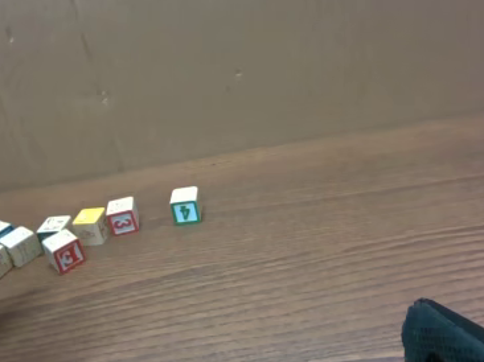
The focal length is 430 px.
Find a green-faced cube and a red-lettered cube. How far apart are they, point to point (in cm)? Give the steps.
Green-faced cube: at (185, 210), depth ≈ 47.5 cm
Red-lettered cube: at (121, 210), depth ≈ 47.9 cm
Offset across the image ≈ 7.2 cm
Depth offset = 47.9 − 47.5 = 0.4 cm
Distance = √(offset across the image² + depth offset²) = √(7.2² + 0.4²) = 7.2 cm
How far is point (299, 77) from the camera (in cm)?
58.9
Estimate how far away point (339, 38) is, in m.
0.566
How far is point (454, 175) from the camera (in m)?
0.467
